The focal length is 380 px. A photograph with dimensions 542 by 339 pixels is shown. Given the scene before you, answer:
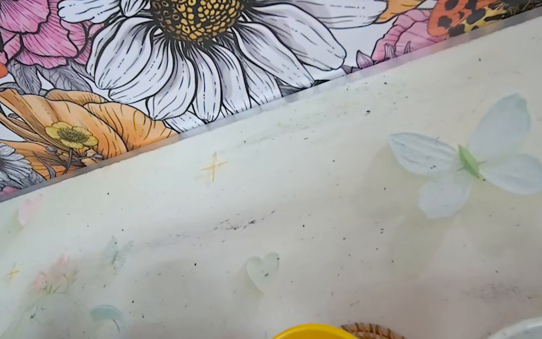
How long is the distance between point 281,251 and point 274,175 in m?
0.08

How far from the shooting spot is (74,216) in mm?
505

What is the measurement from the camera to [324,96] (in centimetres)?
39.6

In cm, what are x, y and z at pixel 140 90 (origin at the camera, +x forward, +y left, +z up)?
(45.0, 15.3, 8.5)

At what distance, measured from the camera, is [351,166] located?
0.34 metres

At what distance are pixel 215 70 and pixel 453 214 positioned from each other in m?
0.28

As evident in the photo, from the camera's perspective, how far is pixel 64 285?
449mm

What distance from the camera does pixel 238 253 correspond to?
1.167 feet

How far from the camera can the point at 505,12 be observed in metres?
0.36

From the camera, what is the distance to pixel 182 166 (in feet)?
1.47

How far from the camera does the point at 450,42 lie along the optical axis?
0.37 m

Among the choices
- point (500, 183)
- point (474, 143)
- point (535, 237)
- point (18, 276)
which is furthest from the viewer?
point (18, 276)

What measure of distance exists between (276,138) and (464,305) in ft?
0.74

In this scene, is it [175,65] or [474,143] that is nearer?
[474,143]

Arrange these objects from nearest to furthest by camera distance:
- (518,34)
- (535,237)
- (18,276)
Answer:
(535,237) < (518,34) < (18,276)

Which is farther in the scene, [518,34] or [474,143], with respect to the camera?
[518,34]

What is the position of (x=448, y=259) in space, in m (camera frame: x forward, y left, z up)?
(0.269, -0.126, -0.061)

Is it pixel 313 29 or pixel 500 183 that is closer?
pixel 500 183

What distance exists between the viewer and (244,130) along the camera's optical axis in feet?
1.40

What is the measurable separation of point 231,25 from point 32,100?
27.4cm

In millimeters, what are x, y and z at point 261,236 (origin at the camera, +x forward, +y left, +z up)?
(352, 9, -60)

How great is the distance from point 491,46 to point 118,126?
431 mm

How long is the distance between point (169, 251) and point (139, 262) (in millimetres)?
42
